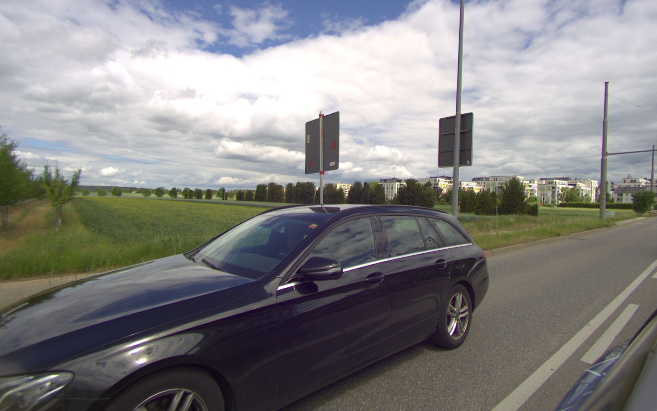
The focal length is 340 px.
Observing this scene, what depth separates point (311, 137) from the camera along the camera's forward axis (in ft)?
21.5

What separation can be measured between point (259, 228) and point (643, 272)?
8663 mm

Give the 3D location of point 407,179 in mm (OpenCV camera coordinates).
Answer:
(13954, -3460, 56650)

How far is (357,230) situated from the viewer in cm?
331

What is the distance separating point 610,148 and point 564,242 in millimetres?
20130

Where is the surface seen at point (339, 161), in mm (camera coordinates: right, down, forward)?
(273, -676, 5959)

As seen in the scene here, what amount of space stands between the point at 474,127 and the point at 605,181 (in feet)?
78.5

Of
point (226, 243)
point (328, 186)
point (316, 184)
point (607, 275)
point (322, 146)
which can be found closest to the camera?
point (226, 243)

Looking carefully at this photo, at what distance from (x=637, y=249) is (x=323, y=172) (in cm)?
1164

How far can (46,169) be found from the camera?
21.1 metres

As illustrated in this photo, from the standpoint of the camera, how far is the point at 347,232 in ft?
10.7

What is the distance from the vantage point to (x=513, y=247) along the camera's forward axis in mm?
10649

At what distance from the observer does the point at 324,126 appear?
6.27 m

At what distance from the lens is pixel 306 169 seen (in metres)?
6.69

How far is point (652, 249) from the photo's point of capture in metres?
11.2

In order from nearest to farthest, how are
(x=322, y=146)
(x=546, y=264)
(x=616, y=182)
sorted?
1. (x=322, y=146)
2. (x=546, y=264)
3. (x=616, y=182)

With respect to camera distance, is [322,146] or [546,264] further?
[546,264]

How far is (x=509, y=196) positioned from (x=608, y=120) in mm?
17384

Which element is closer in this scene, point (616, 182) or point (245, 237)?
point (245, 237)

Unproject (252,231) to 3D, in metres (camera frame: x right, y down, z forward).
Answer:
(-0.78, 0.31, 3.68)

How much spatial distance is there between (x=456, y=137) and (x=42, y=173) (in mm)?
23916

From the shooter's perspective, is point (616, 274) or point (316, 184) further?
point (316, 184)

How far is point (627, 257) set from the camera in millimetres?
9725
